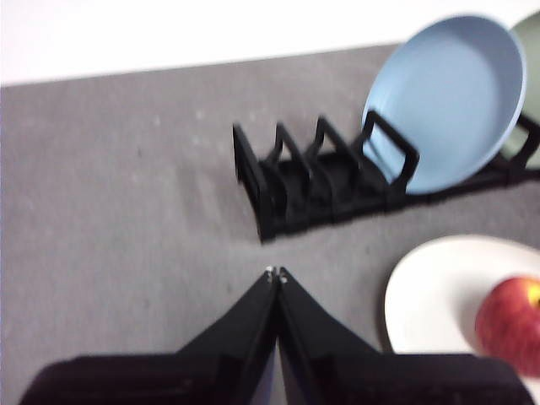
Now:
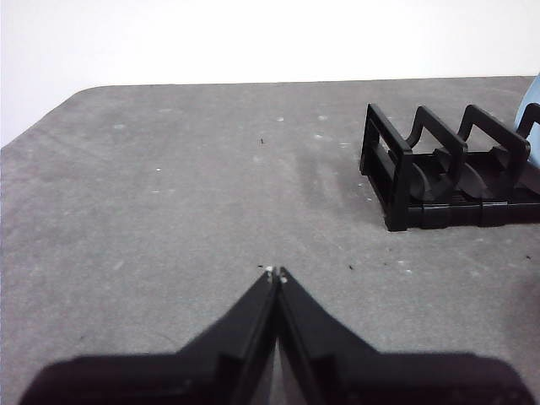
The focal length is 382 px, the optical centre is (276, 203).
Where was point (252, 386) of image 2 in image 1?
on the gripper
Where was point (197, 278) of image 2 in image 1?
[87, 329]
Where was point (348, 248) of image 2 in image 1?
[226, 269]
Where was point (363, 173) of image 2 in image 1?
[239, 183]
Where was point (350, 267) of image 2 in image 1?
[228, 287]
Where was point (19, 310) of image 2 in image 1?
out of view
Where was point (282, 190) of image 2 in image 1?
[163, 212]
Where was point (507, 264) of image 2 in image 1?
[351, 261]
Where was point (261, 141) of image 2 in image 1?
[139, 153]
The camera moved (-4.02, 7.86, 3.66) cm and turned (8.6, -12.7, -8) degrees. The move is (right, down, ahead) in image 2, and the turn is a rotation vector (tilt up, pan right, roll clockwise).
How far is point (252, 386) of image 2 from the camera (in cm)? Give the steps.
In image 1: it moves with the camera, so can't triangulate
Depth by eye ≈ 8.2 cm
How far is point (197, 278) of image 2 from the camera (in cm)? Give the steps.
In image 1: (87, 329)
Lens distortion: small
With the camera's turn undone = (87, 329) rotated by (-8.6, 12.7, 8) degrees = (157, 360)
Shift in y = 360 - 278 = 82 px
Pixels from centre = 360 - 203 = 157 px
Depth = (focal length × move down - pixels from centre × move ahead) / shift = (382 × 7.86 - 157 × 3.66) / 82 = (3002.52 - 574.62) / 82 = 2427.9 / 82 = 29.6 cm
